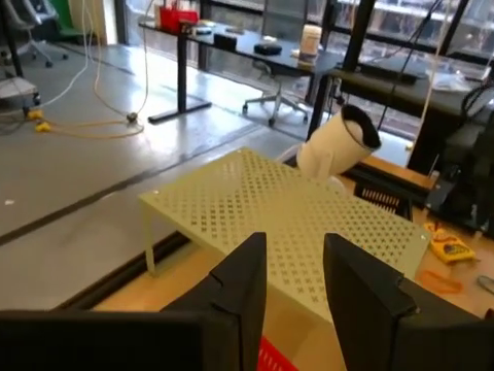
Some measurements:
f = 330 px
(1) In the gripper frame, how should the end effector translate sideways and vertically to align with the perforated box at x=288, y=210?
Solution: 2.3 cm to the right, then 11.3 cm down
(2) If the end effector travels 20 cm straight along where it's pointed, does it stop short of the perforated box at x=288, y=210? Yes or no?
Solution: yes
